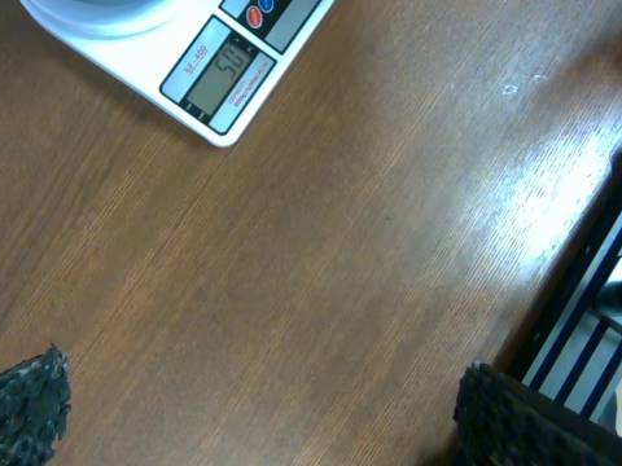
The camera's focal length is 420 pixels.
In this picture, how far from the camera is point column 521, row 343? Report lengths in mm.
324 millimetres.

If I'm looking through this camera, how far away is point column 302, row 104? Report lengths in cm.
31.4 centimetres.

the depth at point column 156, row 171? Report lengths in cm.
29.4 centimetres.

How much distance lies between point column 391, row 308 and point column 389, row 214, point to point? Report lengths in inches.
2.7 inches.

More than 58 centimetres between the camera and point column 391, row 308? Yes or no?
No.

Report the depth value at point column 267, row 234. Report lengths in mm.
302 millimetres.

